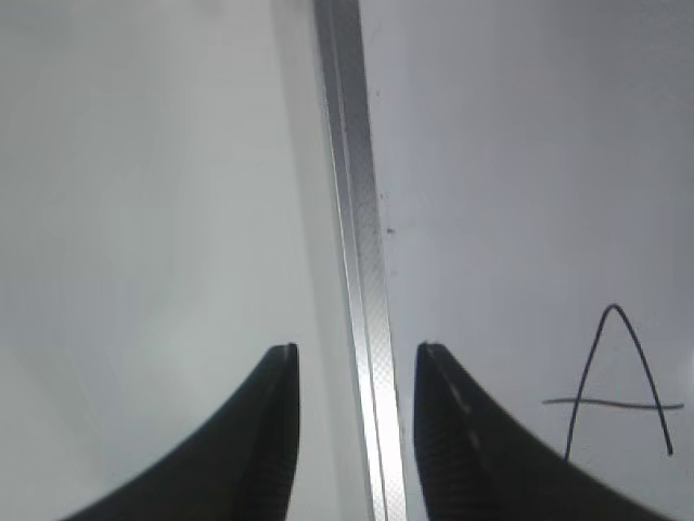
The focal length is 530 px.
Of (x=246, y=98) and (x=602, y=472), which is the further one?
(x=602, y=472)

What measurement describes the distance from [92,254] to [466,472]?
206 mm

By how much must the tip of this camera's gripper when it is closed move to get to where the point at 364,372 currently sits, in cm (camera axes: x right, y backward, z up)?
(0.6, -13.9, -2.8)

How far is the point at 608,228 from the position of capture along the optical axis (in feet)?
0.794

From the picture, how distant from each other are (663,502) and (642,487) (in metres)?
0.017

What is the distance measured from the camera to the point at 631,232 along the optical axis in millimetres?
243

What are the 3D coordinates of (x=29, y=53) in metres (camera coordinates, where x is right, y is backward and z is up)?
(-0.124, -0.210, 0.074)

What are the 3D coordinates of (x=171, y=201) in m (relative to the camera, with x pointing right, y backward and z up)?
(-0.074, -0.227, 0.018)

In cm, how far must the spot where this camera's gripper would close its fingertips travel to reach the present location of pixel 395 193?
12.7

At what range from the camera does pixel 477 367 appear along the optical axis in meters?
0.261

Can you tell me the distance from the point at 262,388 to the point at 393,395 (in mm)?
180

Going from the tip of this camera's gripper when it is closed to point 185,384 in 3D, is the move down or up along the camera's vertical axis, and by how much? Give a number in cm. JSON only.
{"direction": "down", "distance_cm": 3.3}

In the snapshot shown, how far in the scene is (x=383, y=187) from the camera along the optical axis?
0.759 ft

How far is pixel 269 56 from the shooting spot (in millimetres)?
211

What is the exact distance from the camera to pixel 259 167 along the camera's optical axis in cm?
22.4

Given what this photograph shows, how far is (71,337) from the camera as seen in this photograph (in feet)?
0.812

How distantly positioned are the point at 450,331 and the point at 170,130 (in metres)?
0.154

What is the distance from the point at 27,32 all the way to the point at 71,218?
7.5cm

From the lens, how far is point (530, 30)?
0.704 ft

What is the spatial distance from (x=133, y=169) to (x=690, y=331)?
0.878ft

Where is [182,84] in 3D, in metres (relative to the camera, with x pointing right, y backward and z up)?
(-0.065, -0.213, 0.063)

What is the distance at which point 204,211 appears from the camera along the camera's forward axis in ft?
0.750

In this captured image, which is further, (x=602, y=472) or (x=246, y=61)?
(x=602, y=472)

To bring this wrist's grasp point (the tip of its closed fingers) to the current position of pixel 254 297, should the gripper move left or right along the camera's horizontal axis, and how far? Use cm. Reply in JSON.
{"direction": "left", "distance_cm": 4.5}

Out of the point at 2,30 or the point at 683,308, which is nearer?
the point at 2,30
